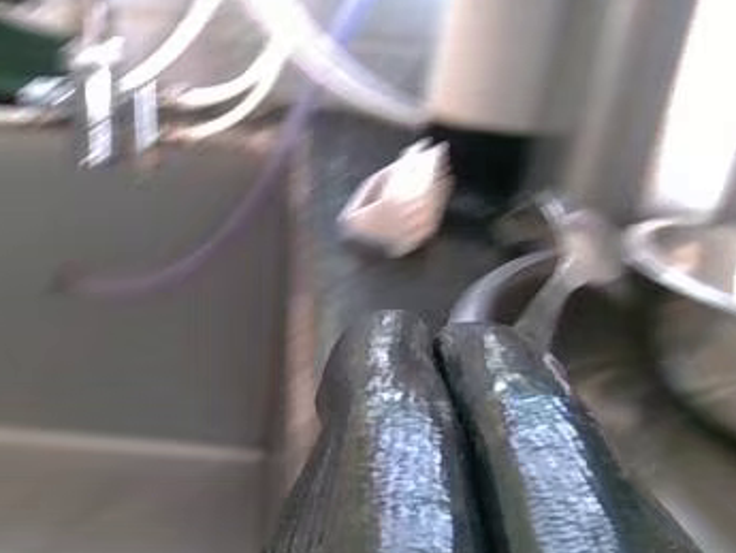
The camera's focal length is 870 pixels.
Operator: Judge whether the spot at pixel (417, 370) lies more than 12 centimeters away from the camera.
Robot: no
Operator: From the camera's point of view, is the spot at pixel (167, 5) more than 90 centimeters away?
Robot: no
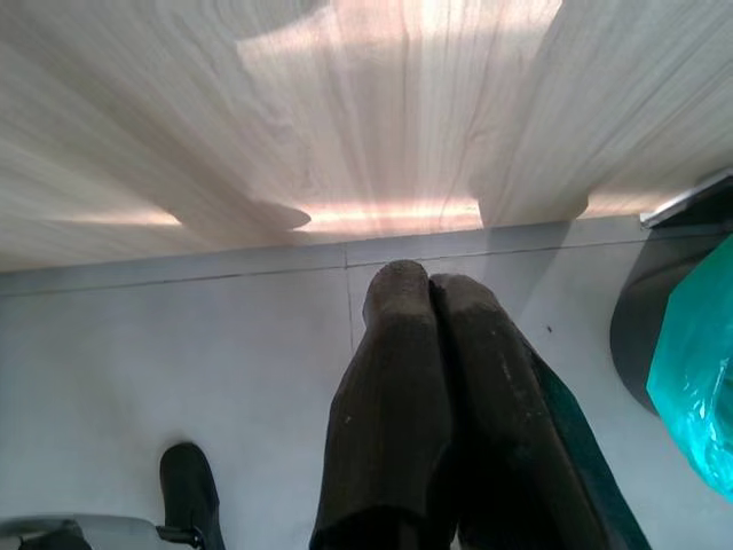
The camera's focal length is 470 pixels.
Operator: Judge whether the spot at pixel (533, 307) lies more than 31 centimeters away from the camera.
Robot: yes
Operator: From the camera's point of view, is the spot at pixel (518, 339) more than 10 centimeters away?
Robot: no
